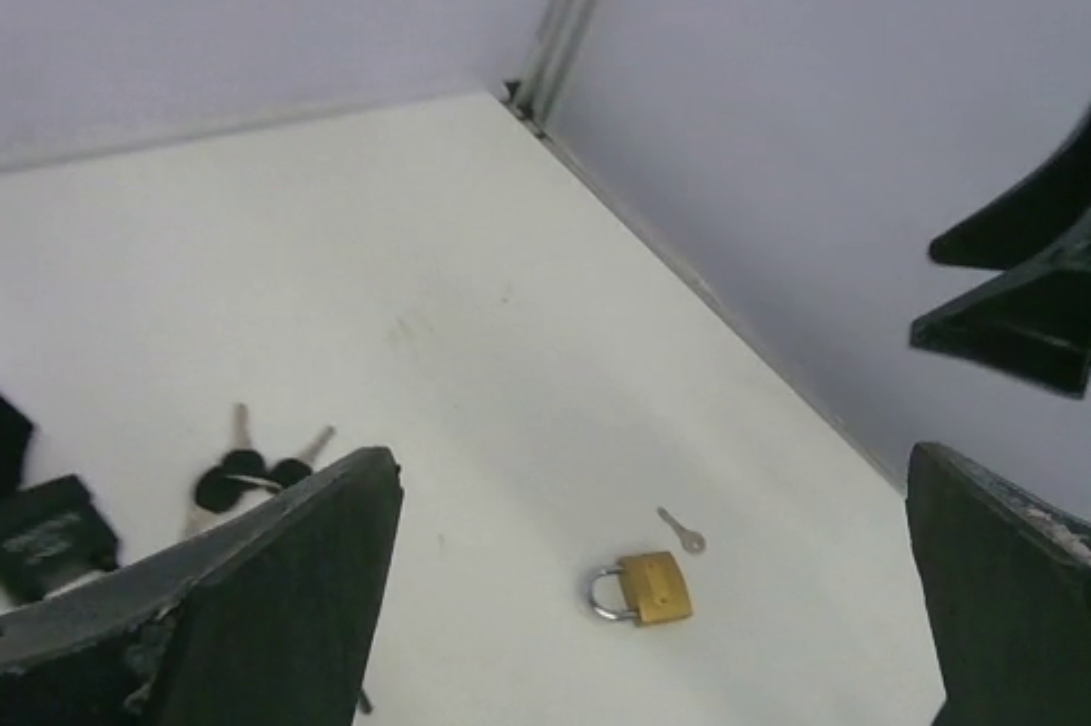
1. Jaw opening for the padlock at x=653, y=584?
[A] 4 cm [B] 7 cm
[A] 4 cm
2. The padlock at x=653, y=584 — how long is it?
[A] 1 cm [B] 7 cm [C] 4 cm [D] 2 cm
[B] 7 cm
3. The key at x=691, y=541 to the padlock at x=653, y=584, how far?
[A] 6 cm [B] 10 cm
[A] 6 cm
